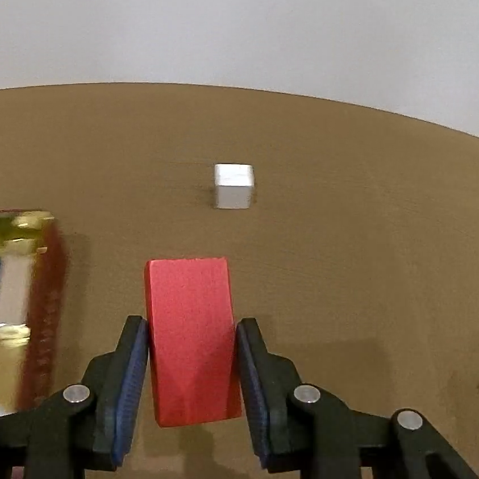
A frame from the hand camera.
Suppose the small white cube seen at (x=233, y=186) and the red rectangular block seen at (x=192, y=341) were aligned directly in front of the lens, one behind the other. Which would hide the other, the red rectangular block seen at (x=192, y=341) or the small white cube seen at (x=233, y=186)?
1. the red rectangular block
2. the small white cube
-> 1. the red rectangular block
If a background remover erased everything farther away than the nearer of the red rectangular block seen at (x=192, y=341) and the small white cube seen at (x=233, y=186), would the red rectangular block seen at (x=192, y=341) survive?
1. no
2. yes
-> 2. yes
